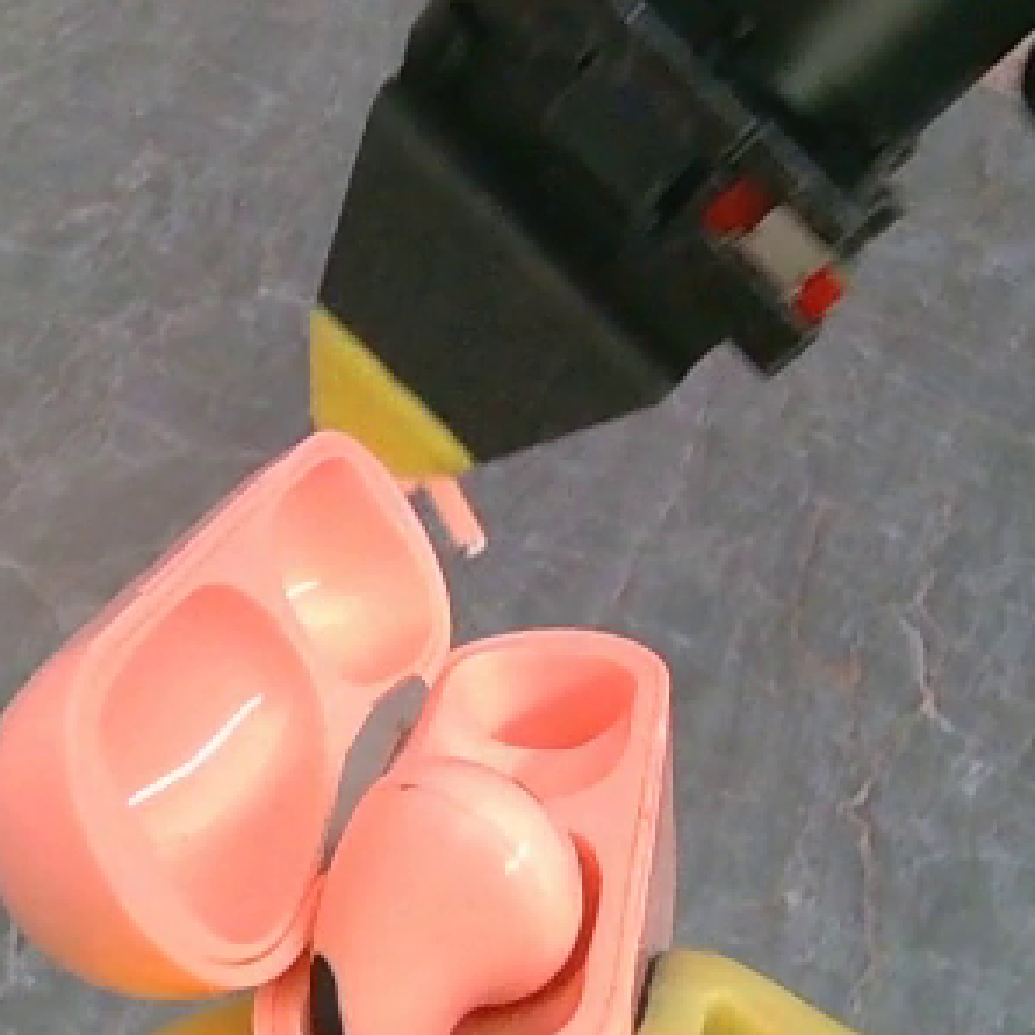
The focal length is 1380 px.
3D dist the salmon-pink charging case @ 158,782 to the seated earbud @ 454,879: 1.8 cm
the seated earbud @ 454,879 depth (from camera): 7.3 cm
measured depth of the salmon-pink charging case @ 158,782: 7.9 cm
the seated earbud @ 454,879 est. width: 1.5 cm
